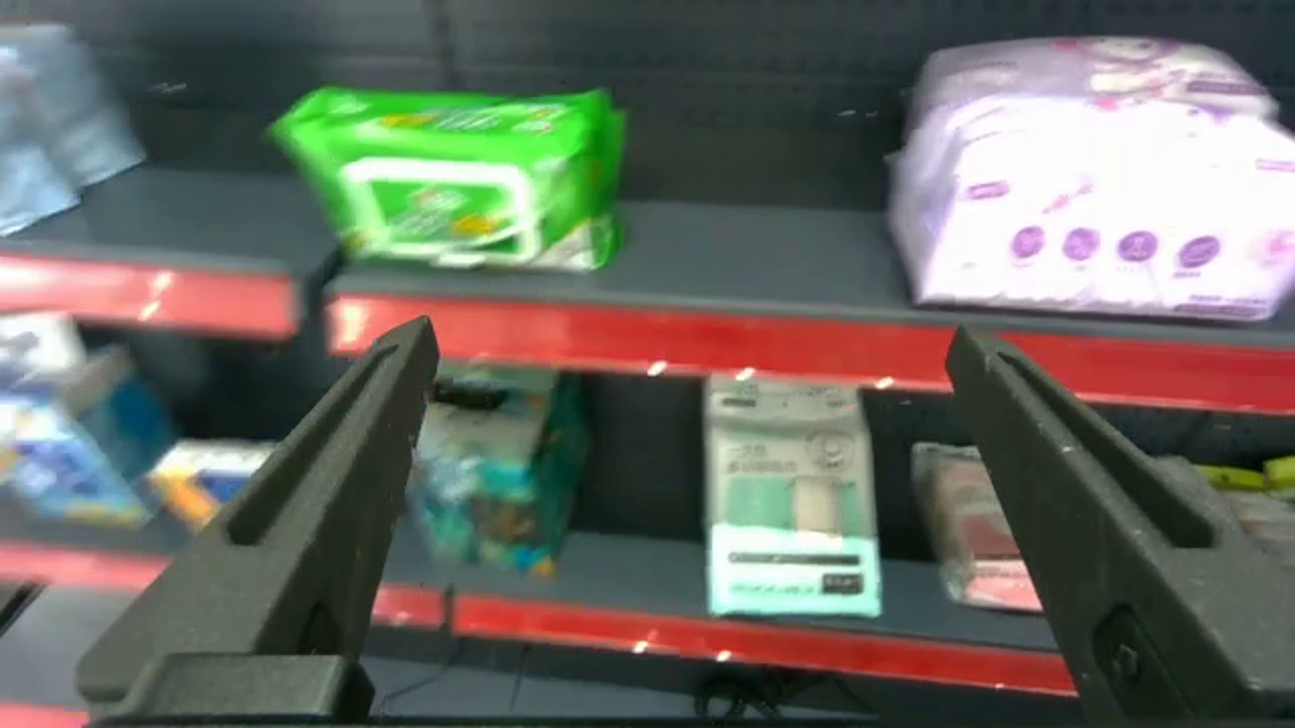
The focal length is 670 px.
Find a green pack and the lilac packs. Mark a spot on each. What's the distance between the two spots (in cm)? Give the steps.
Green pack: pixel (450, 172), depth ~ 39.5 cm
Lilac packs: pixel (1095, 183), depth ~ 36.6 cm
Difference in the image plane ~ 36.6 cm
Depth difference = 39.5 - 36.6 = 2.9 cm
Distance = sqrt(difference in the image plane**2 + depth difference**2) = sqrt(36.6**2 + 2.9**2) = 36.7 cm
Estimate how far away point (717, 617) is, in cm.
67.6
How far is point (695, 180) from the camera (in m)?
0.556
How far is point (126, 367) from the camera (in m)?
0.710
